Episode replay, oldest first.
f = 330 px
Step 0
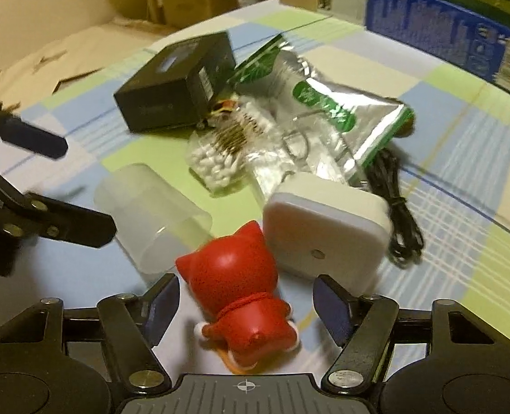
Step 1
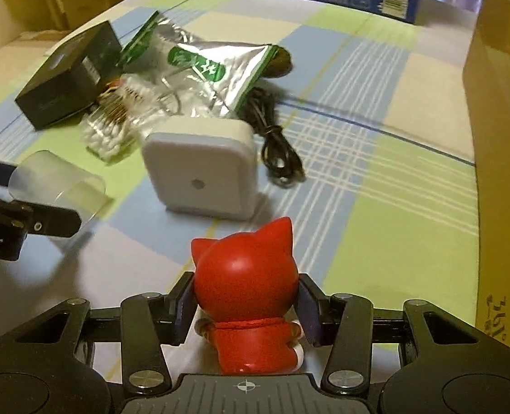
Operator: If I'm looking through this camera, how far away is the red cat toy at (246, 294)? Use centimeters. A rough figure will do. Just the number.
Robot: 12
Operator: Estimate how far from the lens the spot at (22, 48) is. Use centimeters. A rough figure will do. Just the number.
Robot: 113
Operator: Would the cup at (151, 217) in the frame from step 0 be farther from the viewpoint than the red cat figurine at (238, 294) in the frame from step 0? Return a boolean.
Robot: true
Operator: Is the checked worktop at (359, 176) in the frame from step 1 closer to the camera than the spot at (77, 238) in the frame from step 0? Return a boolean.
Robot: false
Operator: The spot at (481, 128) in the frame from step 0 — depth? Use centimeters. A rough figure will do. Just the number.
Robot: 30
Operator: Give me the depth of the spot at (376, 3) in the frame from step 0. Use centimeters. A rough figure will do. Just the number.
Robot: 43
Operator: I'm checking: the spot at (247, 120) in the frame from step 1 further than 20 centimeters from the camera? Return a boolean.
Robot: true
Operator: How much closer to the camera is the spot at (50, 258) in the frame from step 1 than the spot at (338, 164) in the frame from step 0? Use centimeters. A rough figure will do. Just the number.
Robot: 4
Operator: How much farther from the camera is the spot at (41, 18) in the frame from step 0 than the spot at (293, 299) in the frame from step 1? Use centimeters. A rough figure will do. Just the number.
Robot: 107
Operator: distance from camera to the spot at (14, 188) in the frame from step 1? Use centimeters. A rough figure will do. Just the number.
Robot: 21
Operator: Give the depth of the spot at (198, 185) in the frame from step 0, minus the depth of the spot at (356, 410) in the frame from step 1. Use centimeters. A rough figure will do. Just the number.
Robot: 20
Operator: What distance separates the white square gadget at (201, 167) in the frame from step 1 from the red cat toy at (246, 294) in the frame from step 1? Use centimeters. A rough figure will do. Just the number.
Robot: 9
